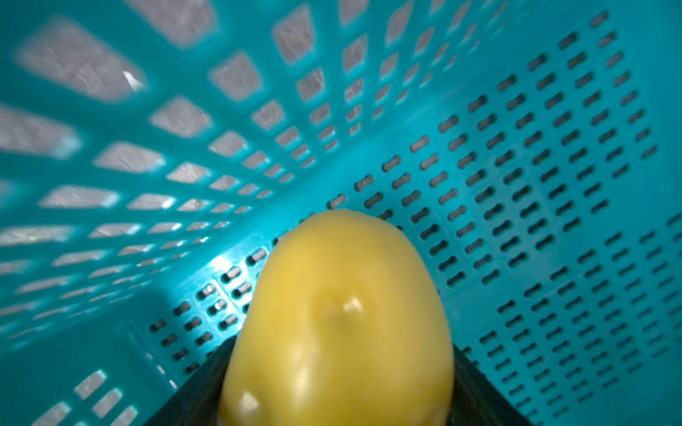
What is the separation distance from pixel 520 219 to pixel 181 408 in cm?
14.7

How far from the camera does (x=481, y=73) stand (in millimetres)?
103

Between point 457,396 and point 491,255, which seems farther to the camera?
point 491,255

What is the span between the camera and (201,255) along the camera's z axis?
4.34 inches

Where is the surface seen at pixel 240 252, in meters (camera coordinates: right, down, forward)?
(-0.044, 0.018, 0.112)

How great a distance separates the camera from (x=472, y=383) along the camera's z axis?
0.239 ft

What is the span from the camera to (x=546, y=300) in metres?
0.122

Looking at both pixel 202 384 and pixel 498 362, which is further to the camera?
pixel 498 362

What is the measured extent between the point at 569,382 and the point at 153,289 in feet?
0.715

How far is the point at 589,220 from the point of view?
11.5cm

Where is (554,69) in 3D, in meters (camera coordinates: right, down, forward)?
(0.096, -0.058, 0.104)

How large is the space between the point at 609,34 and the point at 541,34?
32mm

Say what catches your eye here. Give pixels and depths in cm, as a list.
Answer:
- teal basket (553,147): 10.9 cm

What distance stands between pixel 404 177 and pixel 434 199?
0.056ft

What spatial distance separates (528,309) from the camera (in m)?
0.121

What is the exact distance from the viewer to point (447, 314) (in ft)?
0.394

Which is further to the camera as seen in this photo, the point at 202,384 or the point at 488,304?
the point at 488,304

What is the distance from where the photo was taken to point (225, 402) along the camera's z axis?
0.215 feet
